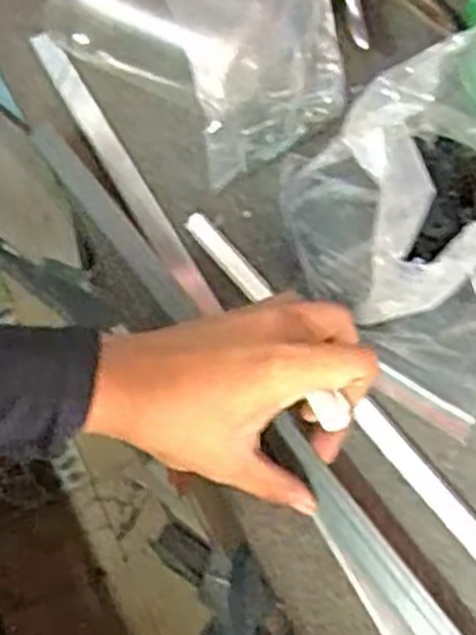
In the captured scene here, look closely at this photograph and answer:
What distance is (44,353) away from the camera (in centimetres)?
43.0

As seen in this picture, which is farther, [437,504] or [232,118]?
[232,118]

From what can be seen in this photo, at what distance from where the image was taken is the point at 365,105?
0.43 metres

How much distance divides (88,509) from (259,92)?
3.865 ft

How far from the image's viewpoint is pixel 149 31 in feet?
1.94

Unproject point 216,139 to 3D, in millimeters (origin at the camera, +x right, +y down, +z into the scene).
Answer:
(-16, -127, 564)

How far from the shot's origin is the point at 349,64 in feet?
2.02

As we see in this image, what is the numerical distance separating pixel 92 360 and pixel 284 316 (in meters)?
0.11

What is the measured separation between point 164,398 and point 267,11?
0.931 ft

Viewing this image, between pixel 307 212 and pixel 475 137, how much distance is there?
0.12 meters

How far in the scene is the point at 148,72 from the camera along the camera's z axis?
0.60 meters

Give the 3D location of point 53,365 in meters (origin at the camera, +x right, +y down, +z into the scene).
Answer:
(-0.097, 0.024, 0.427)

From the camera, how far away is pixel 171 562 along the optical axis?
1.41 metres

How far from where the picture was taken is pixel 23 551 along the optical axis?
1575 mm

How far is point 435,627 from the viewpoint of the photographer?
0.47 metres

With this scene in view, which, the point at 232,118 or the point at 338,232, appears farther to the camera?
the point at 232,118

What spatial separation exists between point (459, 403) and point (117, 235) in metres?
0.25

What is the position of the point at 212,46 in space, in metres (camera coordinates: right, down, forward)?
(-0.019, -0.196, 0.571)

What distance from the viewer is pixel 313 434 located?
0.48 meters

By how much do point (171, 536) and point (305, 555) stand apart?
3.166 feet
